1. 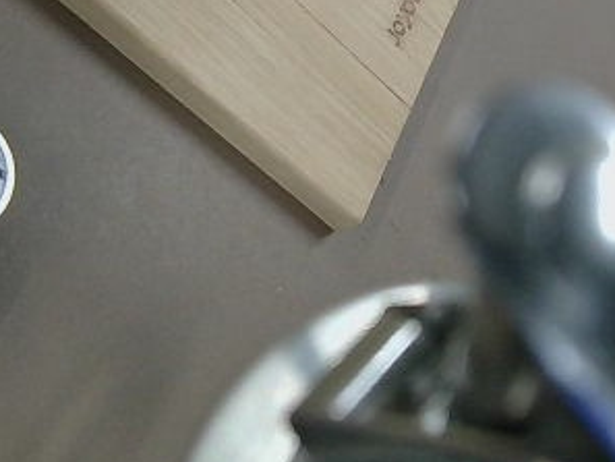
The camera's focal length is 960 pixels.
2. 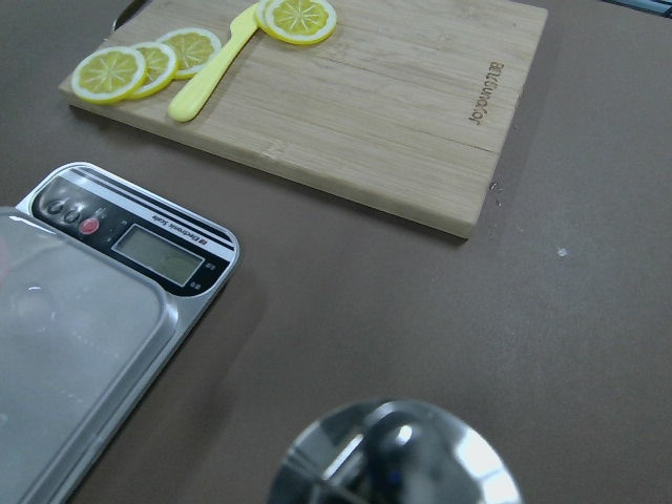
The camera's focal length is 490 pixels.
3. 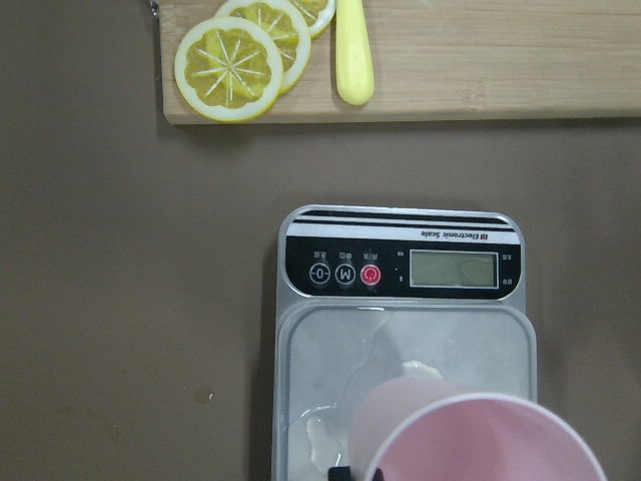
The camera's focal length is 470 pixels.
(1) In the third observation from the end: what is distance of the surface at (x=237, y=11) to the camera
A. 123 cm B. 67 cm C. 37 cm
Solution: C.
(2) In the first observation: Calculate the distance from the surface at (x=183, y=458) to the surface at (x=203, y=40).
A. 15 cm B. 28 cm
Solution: A.
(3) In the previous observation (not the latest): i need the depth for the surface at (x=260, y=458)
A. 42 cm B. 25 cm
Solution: B.
